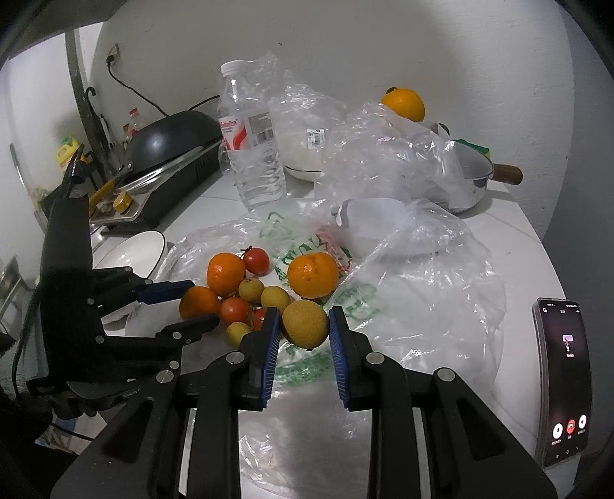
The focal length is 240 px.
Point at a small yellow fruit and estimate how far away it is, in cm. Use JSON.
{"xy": [303, 318], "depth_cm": 11.0}
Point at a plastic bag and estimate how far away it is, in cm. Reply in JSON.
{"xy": [378, 153], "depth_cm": 19.0}
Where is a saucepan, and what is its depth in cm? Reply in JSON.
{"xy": [478, 169], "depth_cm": 25.1}
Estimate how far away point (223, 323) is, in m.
0.212
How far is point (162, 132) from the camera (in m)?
0.435
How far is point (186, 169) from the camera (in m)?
0.433
